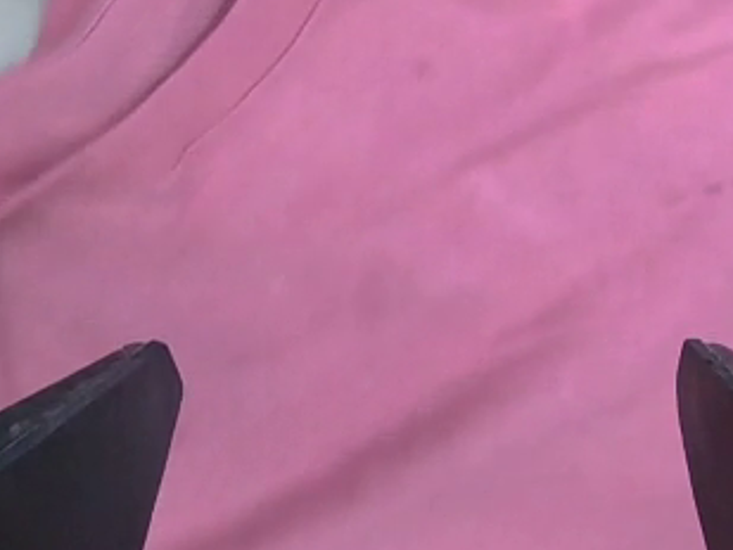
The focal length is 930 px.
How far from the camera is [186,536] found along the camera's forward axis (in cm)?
28.2

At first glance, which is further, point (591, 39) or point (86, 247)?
point (591, 39)

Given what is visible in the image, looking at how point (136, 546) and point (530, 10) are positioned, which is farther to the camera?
point (530, 10)

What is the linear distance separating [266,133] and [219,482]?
104 mm

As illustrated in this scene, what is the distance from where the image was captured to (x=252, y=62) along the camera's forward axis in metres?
0.271

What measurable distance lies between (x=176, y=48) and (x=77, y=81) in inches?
1.11

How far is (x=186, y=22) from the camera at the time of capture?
264 millimetres

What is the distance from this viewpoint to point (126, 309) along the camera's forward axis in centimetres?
27.0

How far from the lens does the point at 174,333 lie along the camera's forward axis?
0.274 m

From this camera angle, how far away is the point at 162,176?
10.55 inches

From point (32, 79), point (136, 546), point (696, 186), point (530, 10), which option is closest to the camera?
point (136, 546)

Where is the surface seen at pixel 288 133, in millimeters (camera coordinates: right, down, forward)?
(-22, -42, 276)

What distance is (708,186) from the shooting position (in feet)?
1.038

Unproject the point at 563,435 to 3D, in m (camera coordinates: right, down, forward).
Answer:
(0.067, 0.055, 0.313)

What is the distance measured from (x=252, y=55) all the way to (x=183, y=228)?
53 millimetres

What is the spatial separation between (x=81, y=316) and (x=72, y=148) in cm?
4.6

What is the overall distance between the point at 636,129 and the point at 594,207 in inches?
1.21

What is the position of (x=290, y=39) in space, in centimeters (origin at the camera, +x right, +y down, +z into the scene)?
(-2.2, -6.9, 27.2)

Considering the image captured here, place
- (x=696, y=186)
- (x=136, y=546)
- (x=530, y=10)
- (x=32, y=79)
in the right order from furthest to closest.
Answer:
(x=696, y=186) → (x=530, y=10) → (x=32, y=79) → (x=136, y=546)

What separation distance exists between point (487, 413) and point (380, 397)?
3.7 centimetres

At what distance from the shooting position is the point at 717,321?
0.324 metres

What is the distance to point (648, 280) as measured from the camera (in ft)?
1.031

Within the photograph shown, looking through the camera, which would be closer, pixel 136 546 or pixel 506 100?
pixel 136 546
